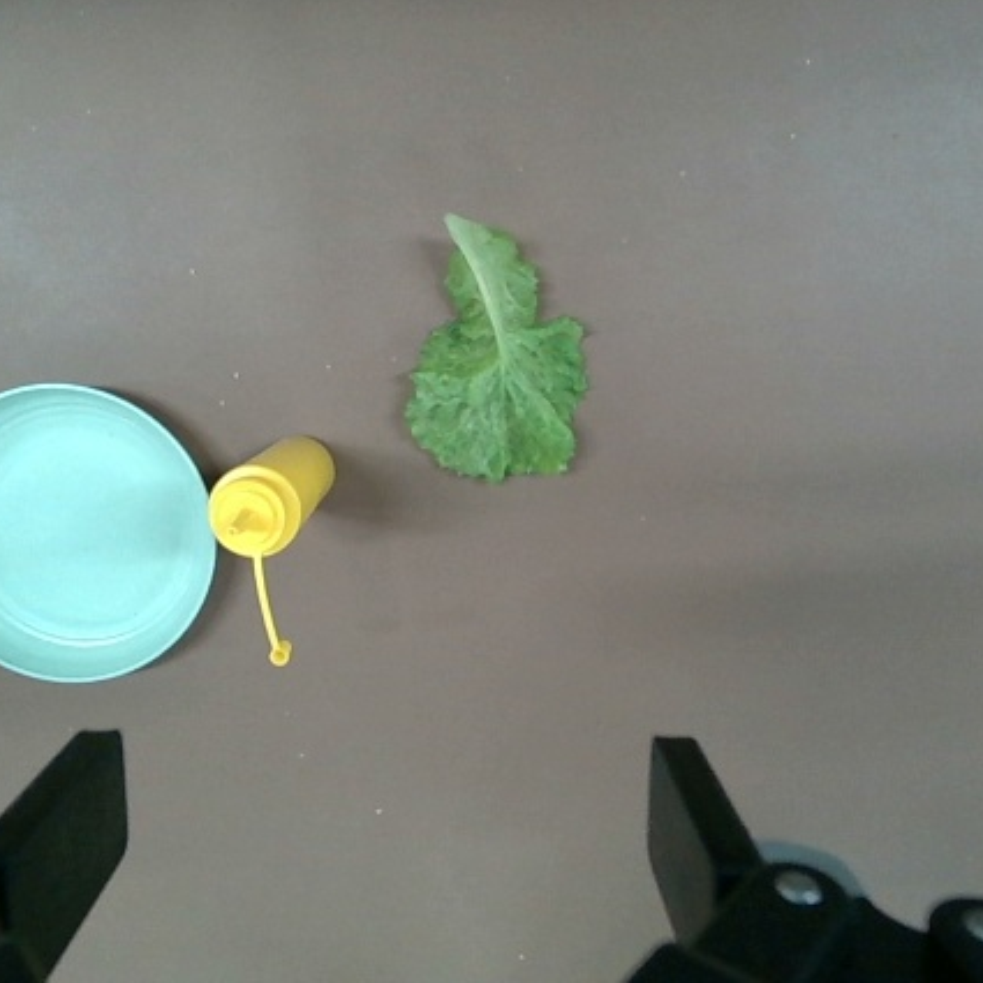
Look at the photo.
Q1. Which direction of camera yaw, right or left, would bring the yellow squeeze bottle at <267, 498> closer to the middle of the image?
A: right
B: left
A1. B: left

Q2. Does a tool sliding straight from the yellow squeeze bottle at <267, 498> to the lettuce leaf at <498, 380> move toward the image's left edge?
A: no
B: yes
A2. A: no

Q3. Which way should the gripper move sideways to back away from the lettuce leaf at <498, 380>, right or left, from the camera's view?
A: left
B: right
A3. A: left

